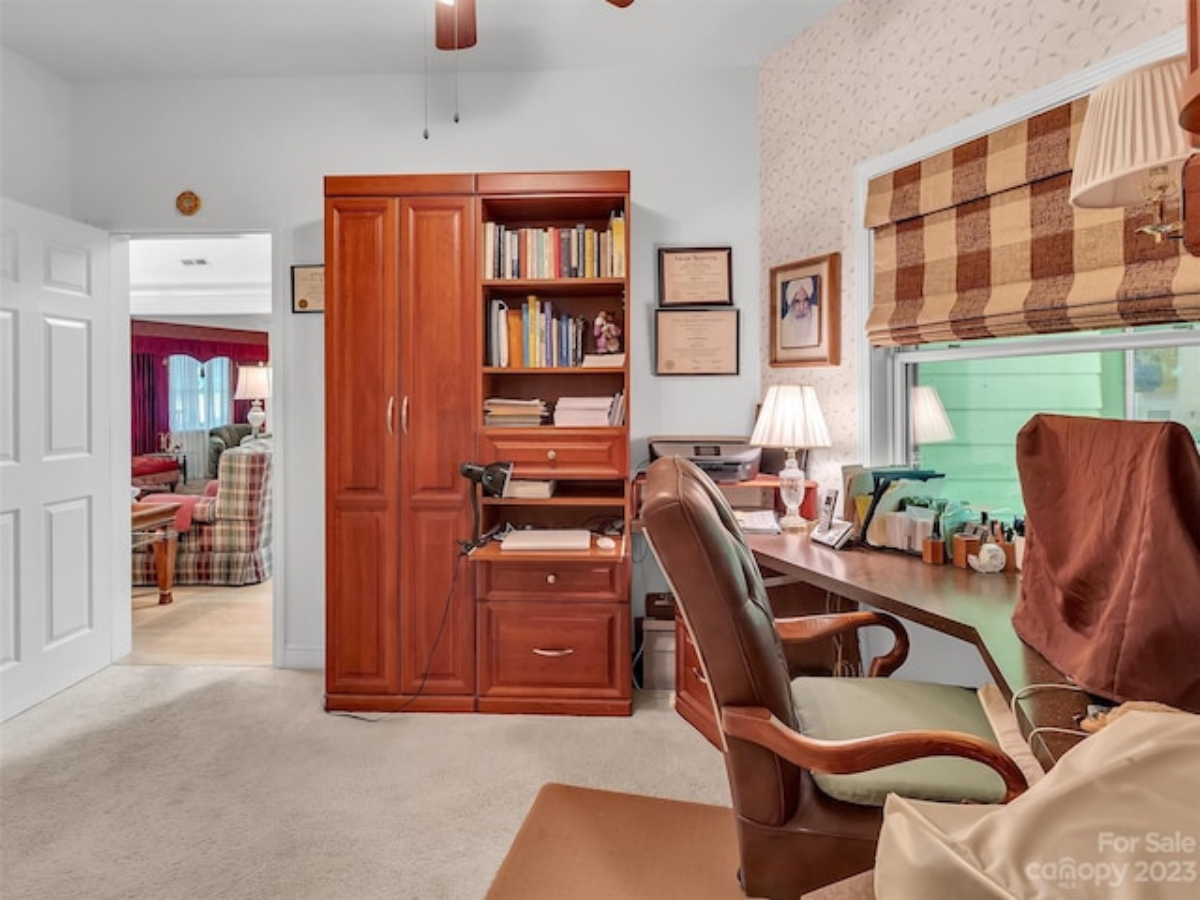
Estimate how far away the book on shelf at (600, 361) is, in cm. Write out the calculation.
Edges: (582, 361), (625, 360)
True size ≈ 17.4 cm
Size in the image = sqrt((625 - 582)^2 + (361 - 360)^2) = 43 px
Focal length ≈ 790 px
Depth = focal length * true size / size in the image = 790 * 17.4 / 43 = 319.7 cm
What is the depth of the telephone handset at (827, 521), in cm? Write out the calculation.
Edges: (837, 490), (814, 542)
True size ≈ 19.0 cm
Size in the image = sqrt((837 - 814)^2 + (542 - 490)^2) = 57 px
Depth = focal length * true size / size in the image = 790 * 19.0 / 57 = 263.3 cm
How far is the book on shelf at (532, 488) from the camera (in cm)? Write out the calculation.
Edges: (504, 489), (554, 490)
True size ≈ 20.0 cm
Size in the image = sqrt((554 - 504)^2 + (490 - 489)^2) = 50 px
Depth = focal length * true size / size in the image = 790 * 20.0 / 50 = 316.0 cm
